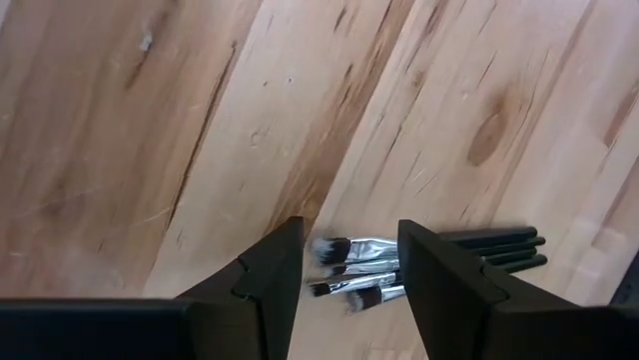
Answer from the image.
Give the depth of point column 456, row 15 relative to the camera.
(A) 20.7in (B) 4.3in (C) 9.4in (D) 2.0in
B
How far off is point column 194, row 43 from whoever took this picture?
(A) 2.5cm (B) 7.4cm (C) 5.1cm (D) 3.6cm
B
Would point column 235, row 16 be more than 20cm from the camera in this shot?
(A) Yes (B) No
B
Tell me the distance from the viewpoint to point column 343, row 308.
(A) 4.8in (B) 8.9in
A
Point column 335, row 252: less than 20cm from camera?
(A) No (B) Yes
B
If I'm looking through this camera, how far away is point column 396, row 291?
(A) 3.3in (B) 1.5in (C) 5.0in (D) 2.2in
C
